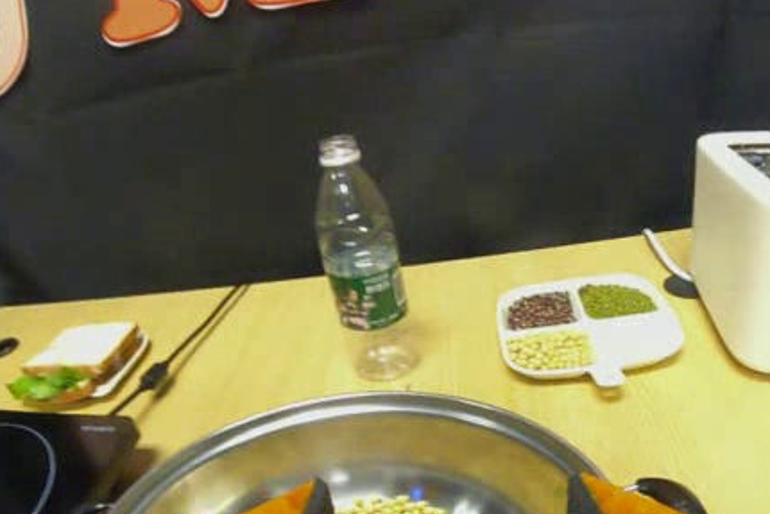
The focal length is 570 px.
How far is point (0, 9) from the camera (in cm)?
62.2
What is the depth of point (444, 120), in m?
0.70
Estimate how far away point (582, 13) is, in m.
0.65
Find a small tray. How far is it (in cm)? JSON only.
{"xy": [633, 339], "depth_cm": 43.5}
